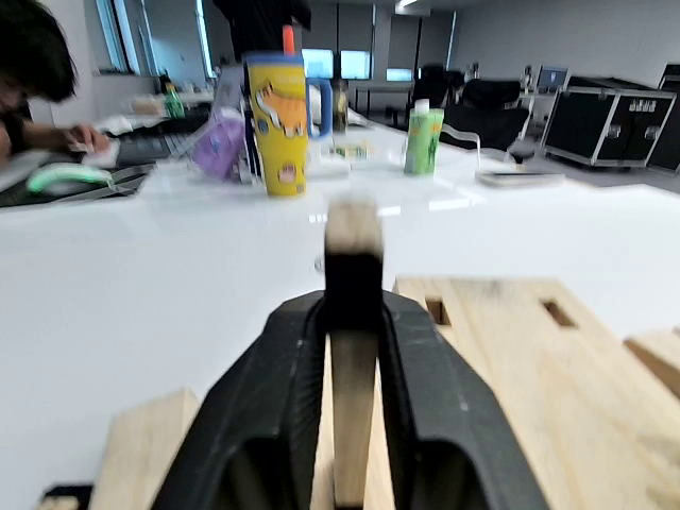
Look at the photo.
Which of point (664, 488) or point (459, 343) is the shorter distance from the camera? point (664, 488)
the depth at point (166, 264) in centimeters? 33.8
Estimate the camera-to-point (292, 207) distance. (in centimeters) 50.1
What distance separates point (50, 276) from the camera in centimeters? 31.3
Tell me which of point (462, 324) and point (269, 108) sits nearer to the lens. point (462, 324)
